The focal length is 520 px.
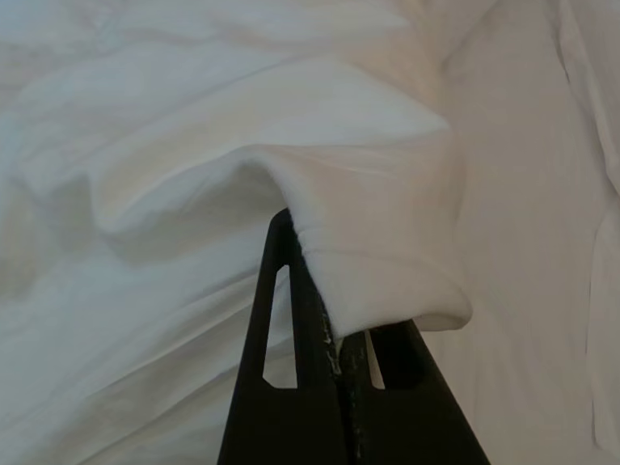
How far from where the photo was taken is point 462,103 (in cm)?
67.1

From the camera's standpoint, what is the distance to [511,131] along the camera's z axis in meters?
0.644

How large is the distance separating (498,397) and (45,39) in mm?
599

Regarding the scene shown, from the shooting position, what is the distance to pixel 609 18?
0.730 m

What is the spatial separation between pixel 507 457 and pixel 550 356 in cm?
10.0

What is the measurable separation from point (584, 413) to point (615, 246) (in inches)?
7.46

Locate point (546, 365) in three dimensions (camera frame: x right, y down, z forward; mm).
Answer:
(203, 115, 454)

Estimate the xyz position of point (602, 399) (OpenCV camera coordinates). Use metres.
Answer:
(0.247, 0.141, 0.446)

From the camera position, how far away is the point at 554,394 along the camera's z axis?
0.442m

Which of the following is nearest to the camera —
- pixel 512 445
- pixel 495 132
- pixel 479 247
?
pixel 512 445

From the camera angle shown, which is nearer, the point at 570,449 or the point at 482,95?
the point at 570,449

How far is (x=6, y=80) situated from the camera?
524mm

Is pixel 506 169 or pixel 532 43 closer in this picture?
pixel 506 169

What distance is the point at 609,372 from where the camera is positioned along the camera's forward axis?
18.06 inches

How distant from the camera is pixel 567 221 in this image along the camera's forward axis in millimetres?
558

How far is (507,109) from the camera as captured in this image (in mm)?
673

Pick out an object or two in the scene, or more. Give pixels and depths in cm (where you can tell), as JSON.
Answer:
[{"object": "bare sheet", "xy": [522, 202], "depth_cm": 56.8}, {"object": "duvet", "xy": [280, 121]}]
